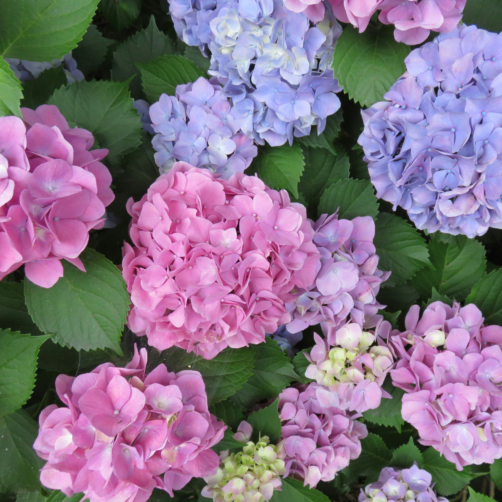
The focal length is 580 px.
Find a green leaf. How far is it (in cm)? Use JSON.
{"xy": [82, 305], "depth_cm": 45.6}
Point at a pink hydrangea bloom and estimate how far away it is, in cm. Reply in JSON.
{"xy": [215, 259], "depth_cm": 44.0}
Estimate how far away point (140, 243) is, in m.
0.470
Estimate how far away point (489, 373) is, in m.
0.522
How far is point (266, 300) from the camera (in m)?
0.462
